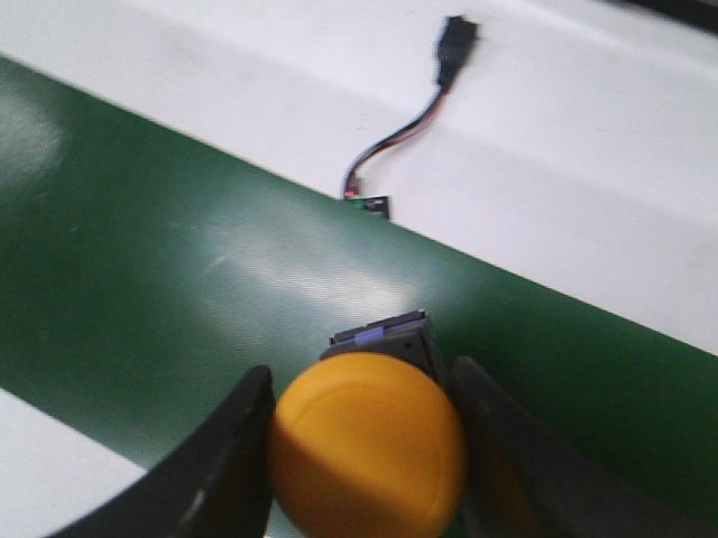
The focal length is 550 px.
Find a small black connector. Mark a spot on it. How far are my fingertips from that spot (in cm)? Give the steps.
Where the fingertips would meet: at (369, 407), depth ≈ 11.7 cm
Small black connector: at (457, 42), depth ≈ 31.8 cm
Forward = object depth − fingertip depth = 31.8 − 11.7 = 20.1 cm
Right of the fingertips ≈ 5.5 cm
Down from the fingertips ≈ -15.5 cm
Straight-line distance = √(forward² + right² + down²) = √(20.1² + 5.5² + (-15.5)²) = 26.0 cm
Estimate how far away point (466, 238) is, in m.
0.313
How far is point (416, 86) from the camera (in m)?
0.331
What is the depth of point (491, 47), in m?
0.328
